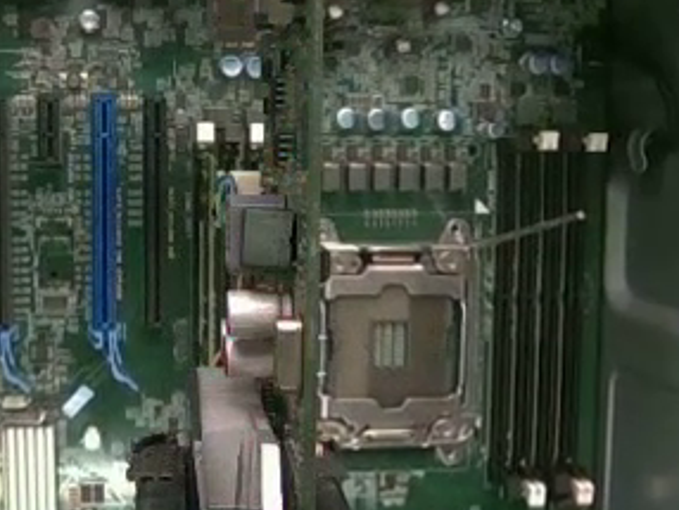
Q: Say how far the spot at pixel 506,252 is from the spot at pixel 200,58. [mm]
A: 147 millimetres
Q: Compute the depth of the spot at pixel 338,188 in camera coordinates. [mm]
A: 378 millimetres
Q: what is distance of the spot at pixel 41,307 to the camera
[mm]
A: 354 millimetres
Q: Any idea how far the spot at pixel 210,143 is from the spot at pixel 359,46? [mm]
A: 75 millimetres
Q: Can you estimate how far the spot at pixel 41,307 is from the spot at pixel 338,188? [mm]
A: 126 millimetres
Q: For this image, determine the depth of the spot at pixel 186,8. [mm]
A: 355 millimetres
